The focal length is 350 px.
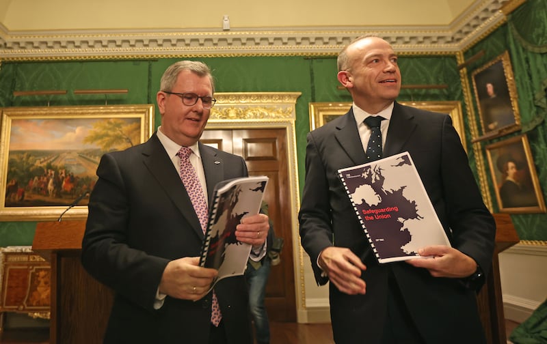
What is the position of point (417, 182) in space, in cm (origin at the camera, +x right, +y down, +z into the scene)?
(50, 4, 121)

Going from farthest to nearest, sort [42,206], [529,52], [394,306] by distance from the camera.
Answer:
[42,206] > [529,52] > [394,306]

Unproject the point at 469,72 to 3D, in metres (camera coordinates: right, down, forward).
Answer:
(3.22, -1.64, 5.73)

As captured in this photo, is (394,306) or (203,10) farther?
(203,10)

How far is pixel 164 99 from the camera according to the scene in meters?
1.66

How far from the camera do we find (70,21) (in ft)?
18.8

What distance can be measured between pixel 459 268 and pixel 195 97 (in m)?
1.27

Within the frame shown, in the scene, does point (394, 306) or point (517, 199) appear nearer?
point (394, 306)

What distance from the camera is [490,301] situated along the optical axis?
2484 millimetres

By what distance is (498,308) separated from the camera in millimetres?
2416

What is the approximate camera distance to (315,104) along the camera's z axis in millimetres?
5695

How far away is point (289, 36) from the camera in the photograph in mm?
5758

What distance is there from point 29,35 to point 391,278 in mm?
6637

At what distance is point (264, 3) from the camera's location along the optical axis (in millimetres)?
5875

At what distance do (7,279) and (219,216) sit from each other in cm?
510

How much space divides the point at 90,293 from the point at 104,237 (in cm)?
140

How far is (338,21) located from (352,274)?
18.5 feet

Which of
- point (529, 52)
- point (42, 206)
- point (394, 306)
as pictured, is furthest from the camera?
point (42, 206)

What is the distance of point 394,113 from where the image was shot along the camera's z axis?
1.49m

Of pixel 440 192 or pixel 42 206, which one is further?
pixel 42 206

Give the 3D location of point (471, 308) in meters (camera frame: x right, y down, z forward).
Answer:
(0.70, 0.49, 1.23)

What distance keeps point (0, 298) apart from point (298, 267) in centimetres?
411

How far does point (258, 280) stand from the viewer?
3.70 meters
